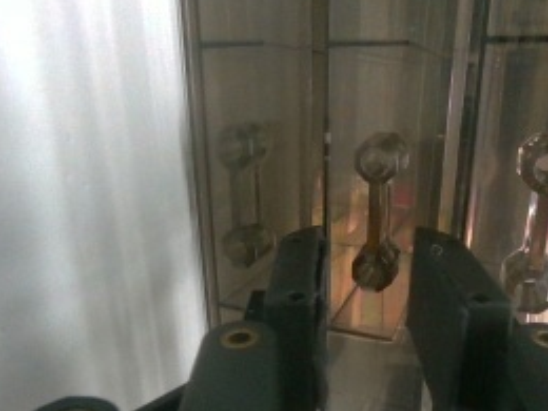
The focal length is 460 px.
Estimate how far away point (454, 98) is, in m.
0.095
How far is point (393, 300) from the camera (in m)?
0.097
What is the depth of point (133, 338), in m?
0.109
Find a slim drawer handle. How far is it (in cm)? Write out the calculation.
Position in the image: (376, 213)
Edges: (378, 291), (382, 133)
Size in pixels = √((382 - 378)² + (291 - 133)²) = 158 px
Actual size ≈ 3.4 cm
Depth = focal length · actual size / size in pixels = 460 · 3.4 / 158 = 9.9 cm
